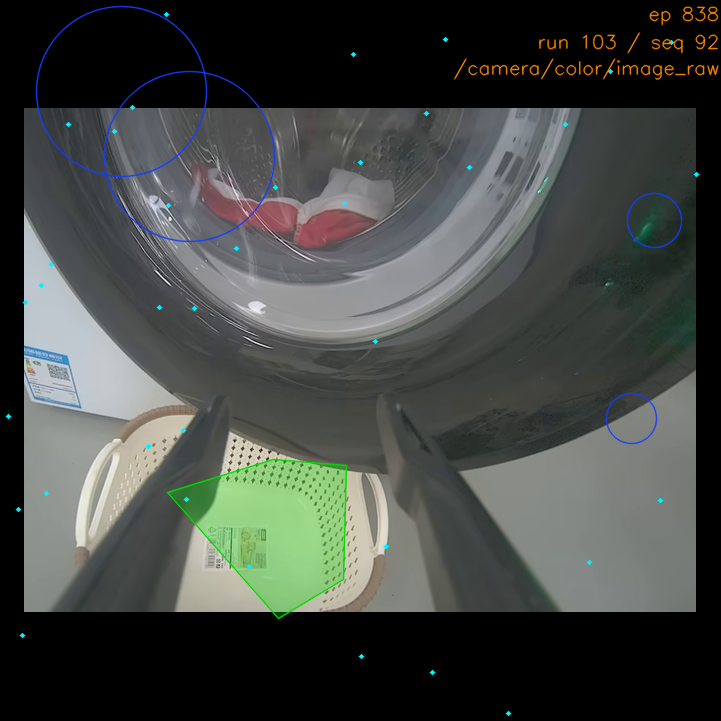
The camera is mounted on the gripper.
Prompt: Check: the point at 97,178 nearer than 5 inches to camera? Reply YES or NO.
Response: NO

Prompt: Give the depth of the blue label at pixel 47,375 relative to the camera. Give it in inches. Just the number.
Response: 17.6

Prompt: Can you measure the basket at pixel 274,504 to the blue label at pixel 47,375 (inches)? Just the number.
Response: 14.4

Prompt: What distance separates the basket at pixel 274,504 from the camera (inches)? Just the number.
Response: 20.9

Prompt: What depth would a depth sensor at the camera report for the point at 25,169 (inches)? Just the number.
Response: 9.5

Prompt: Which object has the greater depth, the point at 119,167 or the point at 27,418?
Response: point at 27,418

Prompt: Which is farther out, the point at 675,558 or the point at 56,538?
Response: point at 675,558

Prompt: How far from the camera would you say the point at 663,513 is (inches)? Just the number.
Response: 32.5

